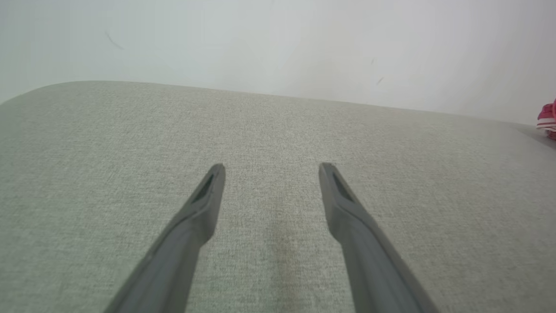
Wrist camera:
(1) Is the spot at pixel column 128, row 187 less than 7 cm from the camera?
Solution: no
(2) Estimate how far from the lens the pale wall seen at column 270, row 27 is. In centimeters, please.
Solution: The pale wall seen at column 270, row 27 is at a depth of 44.0 cm.
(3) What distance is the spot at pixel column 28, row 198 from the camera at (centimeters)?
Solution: In this image, the depth of the spot at pixel column 28, row 198 is roughly 14.2 cm.
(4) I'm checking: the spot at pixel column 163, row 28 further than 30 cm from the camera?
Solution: yes
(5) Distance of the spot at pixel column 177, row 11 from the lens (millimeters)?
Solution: The spot at pixel column 177, row 11 lies at roughly 407 mm from the camera.
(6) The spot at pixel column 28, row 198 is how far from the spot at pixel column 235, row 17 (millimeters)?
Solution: The estimated distance from the spot at pixel column 28, row 198 to the spot at pixel column 235, row 17 is 410 mm.
